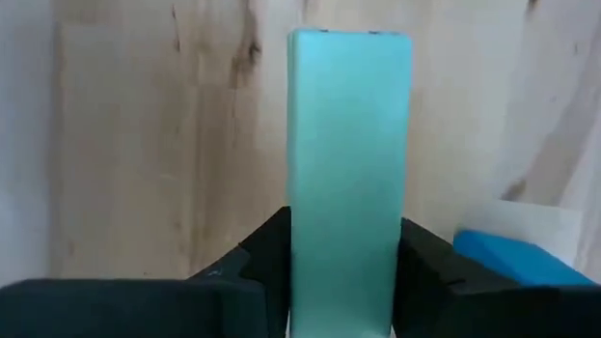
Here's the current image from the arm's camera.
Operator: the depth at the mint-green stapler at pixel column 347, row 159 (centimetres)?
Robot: 7.0 cm
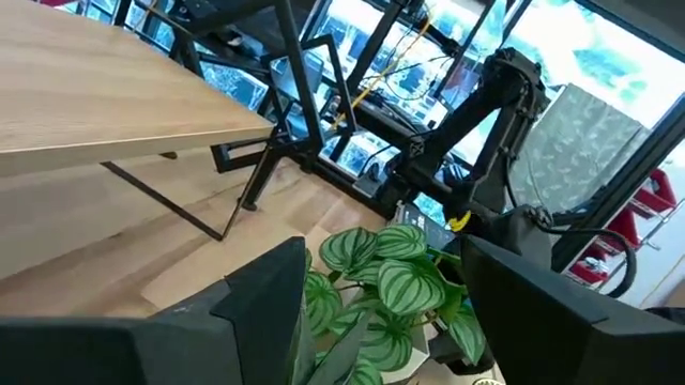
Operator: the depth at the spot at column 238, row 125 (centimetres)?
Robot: 29.0 cm
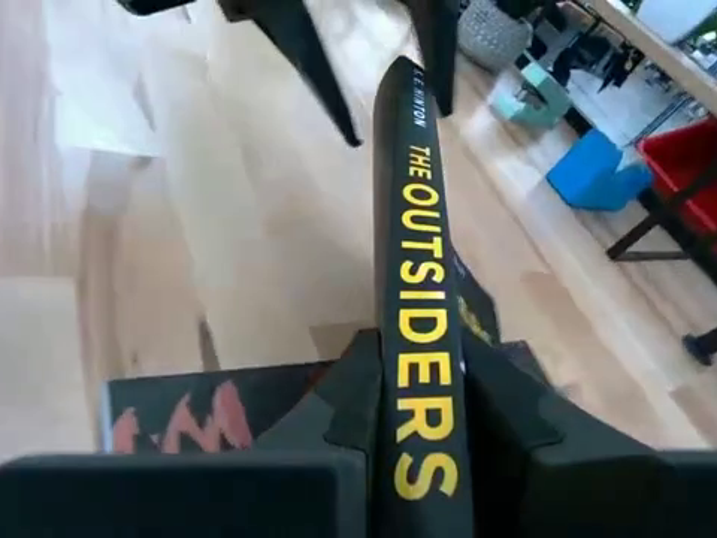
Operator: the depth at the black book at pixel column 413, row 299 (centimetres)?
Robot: 9.2 cm
